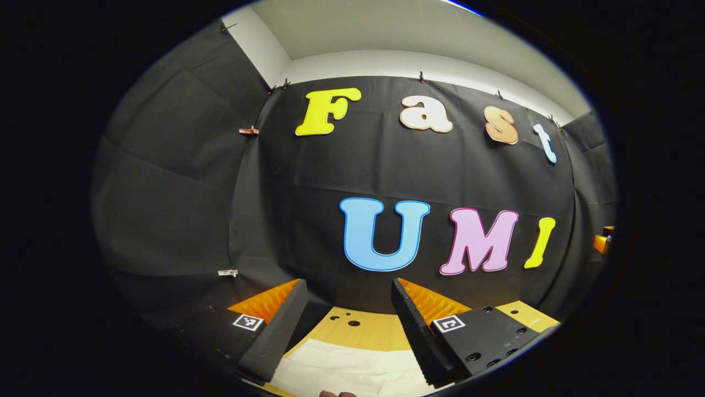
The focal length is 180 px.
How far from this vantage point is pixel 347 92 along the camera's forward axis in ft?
2.290

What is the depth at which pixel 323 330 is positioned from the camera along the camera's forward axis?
1.747 ft

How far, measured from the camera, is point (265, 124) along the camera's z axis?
77.6cm

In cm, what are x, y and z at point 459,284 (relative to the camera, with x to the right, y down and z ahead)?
(42.8, 37.8, 53.4)

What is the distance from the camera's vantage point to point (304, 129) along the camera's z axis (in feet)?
2.356

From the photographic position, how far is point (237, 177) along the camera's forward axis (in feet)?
2.359

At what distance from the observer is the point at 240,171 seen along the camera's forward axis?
28.51 inches

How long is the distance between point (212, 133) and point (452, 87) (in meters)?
1.150

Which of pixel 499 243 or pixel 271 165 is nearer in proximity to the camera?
pixel 499 243

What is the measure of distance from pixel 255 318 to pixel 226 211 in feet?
2.637

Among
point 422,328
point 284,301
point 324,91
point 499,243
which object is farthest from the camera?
point 324,91

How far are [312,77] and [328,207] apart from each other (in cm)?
88.8

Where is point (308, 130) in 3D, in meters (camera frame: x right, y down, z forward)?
(-0.194, -0.356, 0.712)

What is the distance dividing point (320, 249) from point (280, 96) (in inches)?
37.94

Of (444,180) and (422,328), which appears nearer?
(422,328)

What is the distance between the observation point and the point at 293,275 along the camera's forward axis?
703mm

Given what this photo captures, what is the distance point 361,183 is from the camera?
0.636 m
